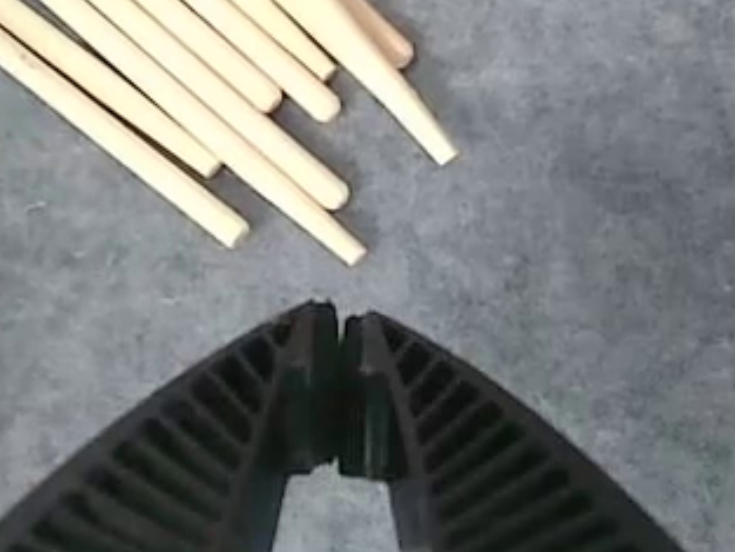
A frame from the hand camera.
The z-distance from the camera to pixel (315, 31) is 192 millimeters.
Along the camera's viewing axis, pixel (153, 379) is 201 millimeters out.
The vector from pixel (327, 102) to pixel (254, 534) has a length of 103 millimeters.
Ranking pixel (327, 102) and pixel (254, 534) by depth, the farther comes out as pixel (327, 102).
